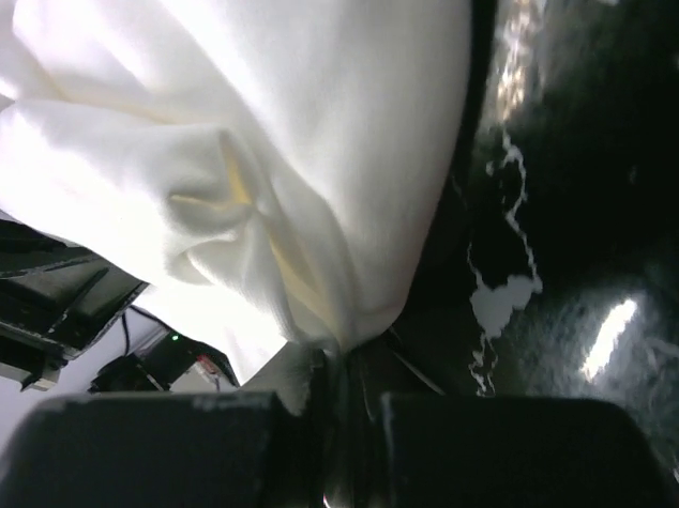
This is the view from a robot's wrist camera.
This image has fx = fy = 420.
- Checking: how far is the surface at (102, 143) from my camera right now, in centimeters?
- roughly 12.6 centimeters
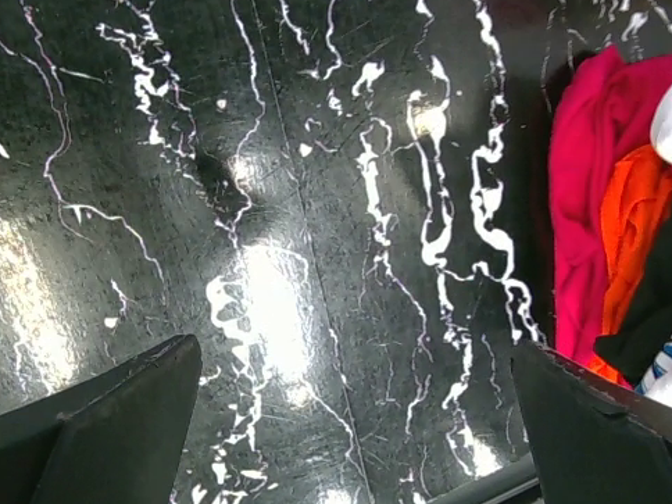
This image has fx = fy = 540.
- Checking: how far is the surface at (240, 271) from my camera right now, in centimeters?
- roughly 30.0 centimeters
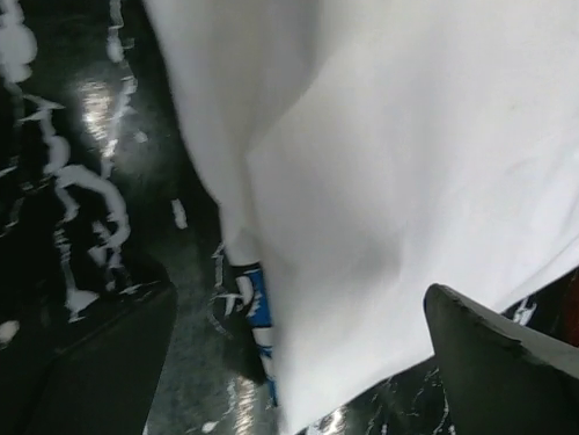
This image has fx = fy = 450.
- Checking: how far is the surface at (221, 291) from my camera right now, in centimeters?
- roughly 16.4 centimeters
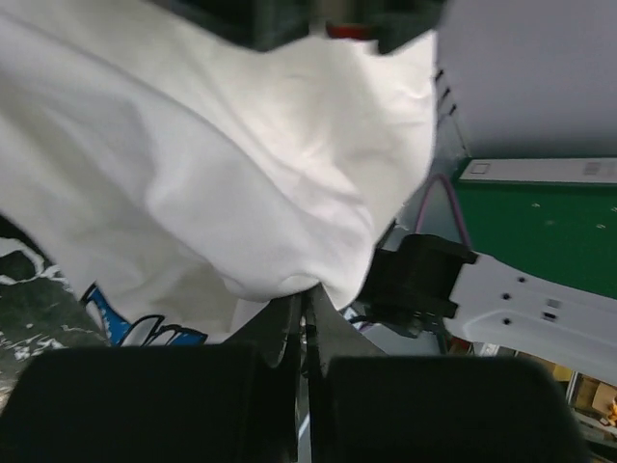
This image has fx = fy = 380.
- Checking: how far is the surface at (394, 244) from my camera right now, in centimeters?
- roughly 49.1 centimeters
